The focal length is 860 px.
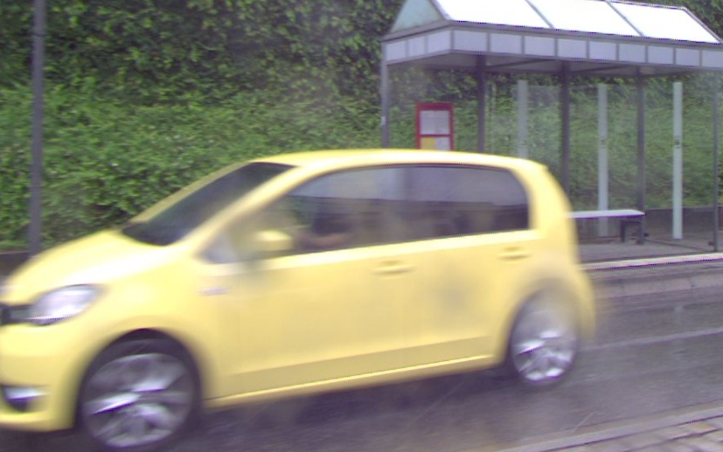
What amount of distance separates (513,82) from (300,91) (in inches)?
147

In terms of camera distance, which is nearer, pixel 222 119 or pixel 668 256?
pixel 668 256

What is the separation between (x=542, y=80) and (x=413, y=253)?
9660 millimetres

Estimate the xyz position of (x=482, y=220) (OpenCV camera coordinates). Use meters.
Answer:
(0.74, -0.03, 5.24)

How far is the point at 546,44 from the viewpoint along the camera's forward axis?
945cm

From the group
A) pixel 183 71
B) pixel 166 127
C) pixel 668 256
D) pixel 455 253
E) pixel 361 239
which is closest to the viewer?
pixel 361 239

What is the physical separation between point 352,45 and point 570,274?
25.2ft

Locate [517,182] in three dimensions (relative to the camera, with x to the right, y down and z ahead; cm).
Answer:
(97, -26, 526)

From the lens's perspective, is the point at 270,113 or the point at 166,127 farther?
the point at 270,113

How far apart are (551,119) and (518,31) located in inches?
161

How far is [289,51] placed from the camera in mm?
12130

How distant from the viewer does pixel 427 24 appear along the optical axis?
916cm

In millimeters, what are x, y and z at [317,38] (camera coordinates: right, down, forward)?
(-609, -2555, 12137)

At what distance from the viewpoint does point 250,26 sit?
11.9 m

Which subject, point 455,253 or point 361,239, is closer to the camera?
point 361,239

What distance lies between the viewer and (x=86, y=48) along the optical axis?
11519mm

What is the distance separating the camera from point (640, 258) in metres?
5.70

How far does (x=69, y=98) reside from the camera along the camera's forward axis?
10928 millimetres

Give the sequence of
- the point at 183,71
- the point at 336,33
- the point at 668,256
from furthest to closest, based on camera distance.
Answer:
the point at 336,33, the point at 183,71, the point at 668,256

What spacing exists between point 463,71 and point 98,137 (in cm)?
556

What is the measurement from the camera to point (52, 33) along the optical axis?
11.1 m

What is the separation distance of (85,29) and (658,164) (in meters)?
8.61

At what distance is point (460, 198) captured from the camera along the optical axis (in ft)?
17.7
